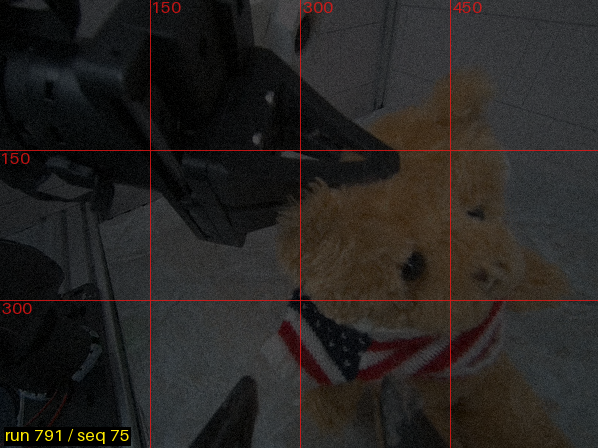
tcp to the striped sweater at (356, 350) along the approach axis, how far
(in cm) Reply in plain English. 3.2 centimeters forward.
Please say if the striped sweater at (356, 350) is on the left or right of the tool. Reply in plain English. Looks like right.
